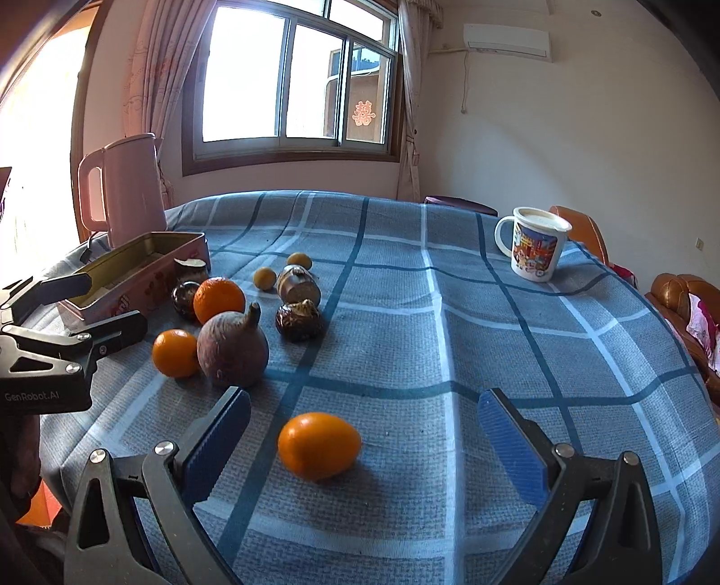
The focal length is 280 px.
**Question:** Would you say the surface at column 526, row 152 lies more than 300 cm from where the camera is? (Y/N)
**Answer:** N

